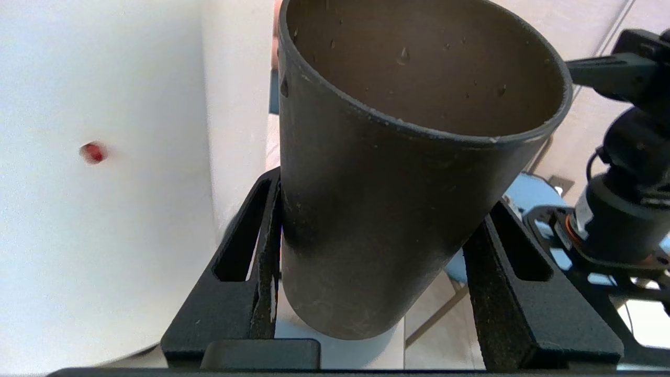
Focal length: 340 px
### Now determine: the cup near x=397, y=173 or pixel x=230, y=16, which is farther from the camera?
pixel x=230, y=16

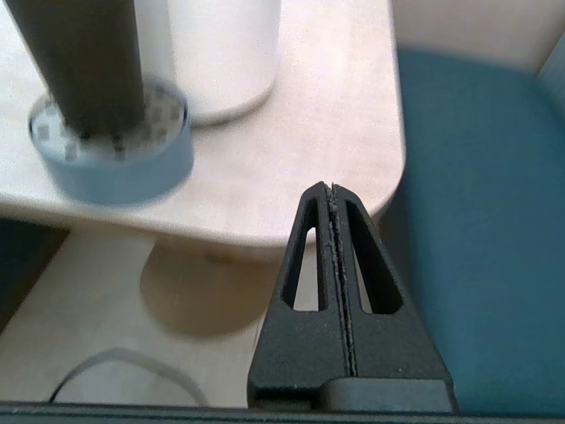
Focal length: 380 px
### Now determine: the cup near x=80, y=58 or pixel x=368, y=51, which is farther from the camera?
pixel x=368, y=51

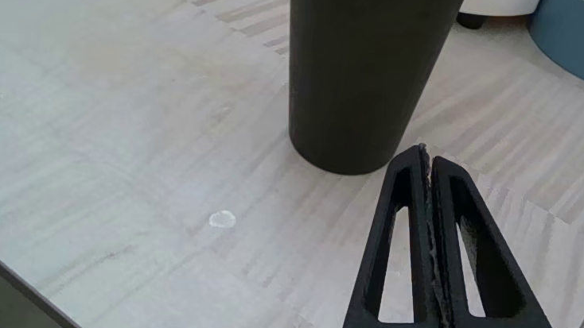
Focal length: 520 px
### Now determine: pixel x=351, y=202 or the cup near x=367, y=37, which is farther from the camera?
pixel x=351, y=202

